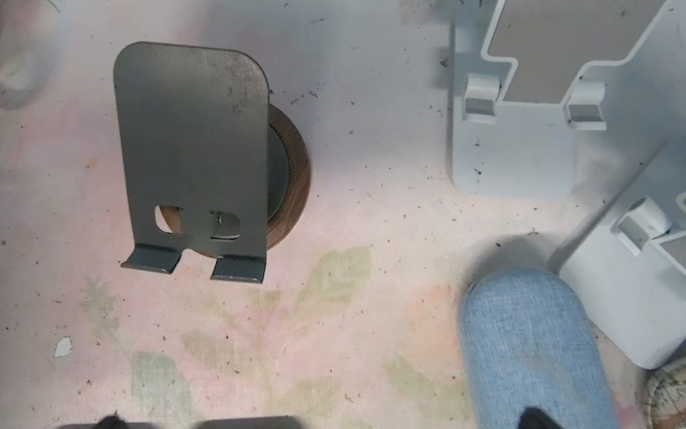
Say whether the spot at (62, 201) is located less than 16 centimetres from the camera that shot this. No
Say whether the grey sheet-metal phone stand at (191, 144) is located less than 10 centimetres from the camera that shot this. No
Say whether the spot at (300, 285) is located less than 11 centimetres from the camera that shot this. No
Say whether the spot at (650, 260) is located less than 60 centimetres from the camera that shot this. Yes
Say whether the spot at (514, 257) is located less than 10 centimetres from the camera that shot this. No
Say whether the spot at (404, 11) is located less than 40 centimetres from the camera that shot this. Yes
